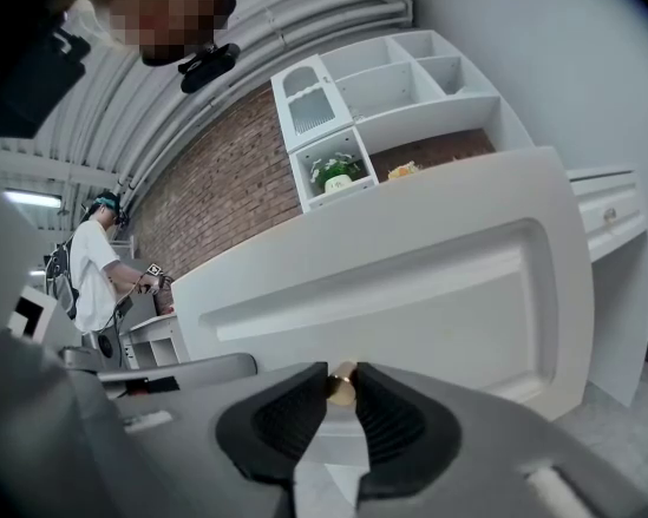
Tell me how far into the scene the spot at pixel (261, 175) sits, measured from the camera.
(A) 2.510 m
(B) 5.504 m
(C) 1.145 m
C
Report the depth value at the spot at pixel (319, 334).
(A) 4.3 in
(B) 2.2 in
A
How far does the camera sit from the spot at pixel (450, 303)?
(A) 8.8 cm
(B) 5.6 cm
A
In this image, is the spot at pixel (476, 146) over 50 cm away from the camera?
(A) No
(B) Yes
B
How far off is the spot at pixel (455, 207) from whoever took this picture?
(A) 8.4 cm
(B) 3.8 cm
A
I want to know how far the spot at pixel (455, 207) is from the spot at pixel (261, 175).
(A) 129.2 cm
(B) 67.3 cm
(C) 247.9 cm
A
